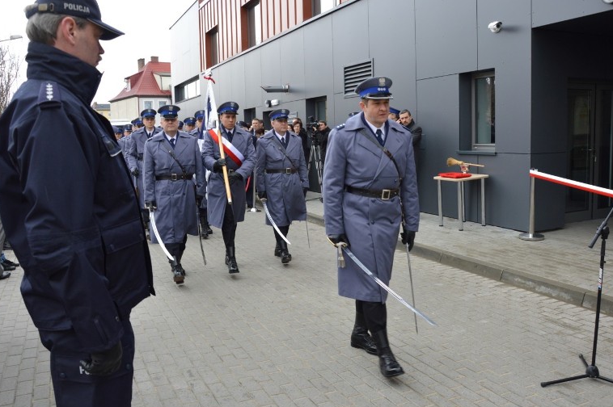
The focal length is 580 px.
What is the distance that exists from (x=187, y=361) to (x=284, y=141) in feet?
14.9

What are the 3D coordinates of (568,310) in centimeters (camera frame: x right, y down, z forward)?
(262, 107, 584)

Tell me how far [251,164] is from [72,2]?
243 inches

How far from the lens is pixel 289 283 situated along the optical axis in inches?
284

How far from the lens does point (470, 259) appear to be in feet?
25.0

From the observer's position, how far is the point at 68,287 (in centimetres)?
197

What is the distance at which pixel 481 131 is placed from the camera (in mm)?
10420

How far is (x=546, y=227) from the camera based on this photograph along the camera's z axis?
9.26 meters

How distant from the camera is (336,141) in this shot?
457 centimetres

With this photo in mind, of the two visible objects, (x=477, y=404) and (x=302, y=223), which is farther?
(x=302, y=223)

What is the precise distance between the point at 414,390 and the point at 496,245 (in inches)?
189

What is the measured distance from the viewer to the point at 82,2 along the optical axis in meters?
2.20

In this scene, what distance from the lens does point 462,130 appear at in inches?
413

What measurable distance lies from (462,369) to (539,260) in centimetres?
351

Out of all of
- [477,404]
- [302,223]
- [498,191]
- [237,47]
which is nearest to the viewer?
[477,404]

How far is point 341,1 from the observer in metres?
14.5

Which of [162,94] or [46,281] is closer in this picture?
[46,281]

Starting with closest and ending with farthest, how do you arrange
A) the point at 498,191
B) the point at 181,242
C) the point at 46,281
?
the point at 46,281 → the point at 181,242 → the point at 498,191

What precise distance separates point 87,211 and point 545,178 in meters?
7.48

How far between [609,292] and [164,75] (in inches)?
2565

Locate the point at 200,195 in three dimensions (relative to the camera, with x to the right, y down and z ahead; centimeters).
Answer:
(-152, -12, 829)

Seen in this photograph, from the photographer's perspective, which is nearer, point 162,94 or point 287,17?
point 287,17

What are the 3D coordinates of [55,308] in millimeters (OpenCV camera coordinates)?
(-926, 389, 2149)
